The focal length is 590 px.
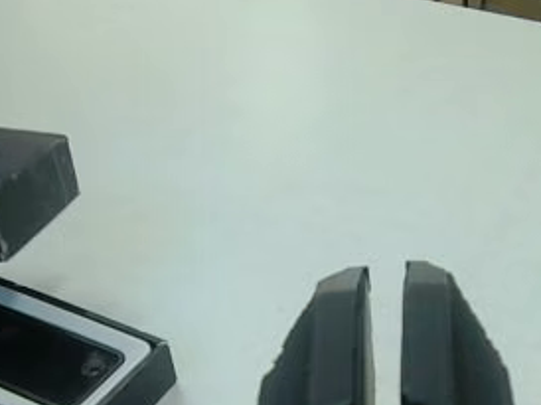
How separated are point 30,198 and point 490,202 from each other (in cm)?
22.6

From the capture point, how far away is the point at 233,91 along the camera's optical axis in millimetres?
461

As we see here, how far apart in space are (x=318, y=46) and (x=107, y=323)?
38.0cm

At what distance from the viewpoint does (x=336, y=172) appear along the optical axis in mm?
357

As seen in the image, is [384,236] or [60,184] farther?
[384,236]

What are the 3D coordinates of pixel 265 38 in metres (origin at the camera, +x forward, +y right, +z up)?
(0.559, -0.001, 0.142)

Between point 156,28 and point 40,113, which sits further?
point 156,28

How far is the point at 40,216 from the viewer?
0.765 feet

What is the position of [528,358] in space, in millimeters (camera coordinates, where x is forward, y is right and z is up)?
(219, 104, -62)

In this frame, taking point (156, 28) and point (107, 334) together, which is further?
point (156, 28)

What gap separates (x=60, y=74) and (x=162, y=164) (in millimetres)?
170

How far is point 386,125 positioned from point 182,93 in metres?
0.150

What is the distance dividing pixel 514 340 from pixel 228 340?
0.120m

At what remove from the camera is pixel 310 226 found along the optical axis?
1.018 feet

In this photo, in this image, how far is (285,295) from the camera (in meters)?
0.263

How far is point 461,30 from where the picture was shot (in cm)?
57.7

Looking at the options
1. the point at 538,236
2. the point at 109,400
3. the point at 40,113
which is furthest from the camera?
the point at 40,113

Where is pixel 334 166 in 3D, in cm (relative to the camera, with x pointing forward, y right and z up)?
(36.2, 3.9, 2.2)

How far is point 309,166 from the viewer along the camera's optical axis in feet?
1.191

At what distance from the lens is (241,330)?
24.5 centimetres

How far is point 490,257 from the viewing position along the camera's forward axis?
0.279 meters

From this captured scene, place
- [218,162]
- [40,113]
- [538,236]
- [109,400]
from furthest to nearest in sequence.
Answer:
[40,113] → [218,162] → [538,236] → [109,400]

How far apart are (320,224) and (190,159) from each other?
10.3 centimetres
